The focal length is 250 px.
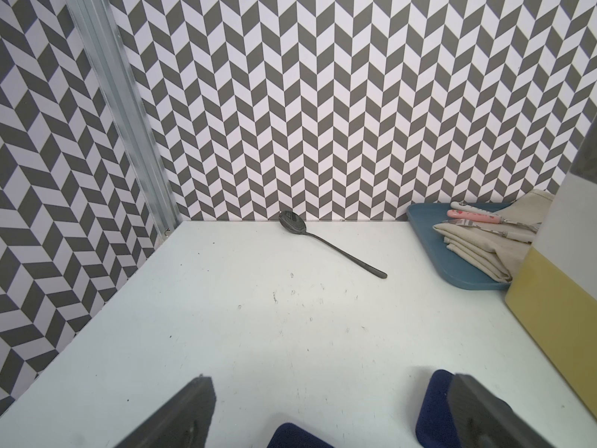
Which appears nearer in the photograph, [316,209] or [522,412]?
[522,412]

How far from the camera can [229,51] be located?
37.2 centimetres

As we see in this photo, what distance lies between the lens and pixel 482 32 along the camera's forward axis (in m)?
0.34

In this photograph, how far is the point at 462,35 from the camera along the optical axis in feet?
1.12

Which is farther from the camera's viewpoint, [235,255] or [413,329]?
[235,255]

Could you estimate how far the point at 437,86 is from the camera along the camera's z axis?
1.216ft

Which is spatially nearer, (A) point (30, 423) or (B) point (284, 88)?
(A) point (30, 423)

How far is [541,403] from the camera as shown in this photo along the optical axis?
0.587ft

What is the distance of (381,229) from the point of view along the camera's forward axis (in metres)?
0.42

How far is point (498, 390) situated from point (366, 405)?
114 millimetres

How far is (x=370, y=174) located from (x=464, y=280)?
221 mm

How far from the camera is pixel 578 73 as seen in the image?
1.145 feet

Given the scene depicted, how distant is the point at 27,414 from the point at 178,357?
0.11 metres

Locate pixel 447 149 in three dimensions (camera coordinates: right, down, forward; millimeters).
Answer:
(252, -117, 410)

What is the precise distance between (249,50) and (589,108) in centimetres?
52.6

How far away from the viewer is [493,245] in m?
0.29

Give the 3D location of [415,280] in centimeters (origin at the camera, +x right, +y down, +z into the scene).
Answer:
(15.2, 6.9, 30.9)
